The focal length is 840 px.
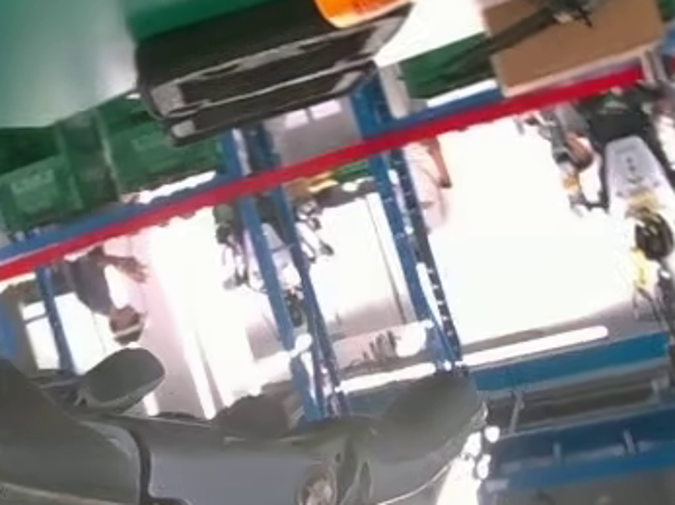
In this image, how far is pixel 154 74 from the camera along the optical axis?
29.97 inches

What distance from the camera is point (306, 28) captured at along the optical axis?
29.74 inches

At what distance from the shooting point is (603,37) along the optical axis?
115.8 cm

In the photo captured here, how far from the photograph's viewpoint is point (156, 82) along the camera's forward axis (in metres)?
0.762
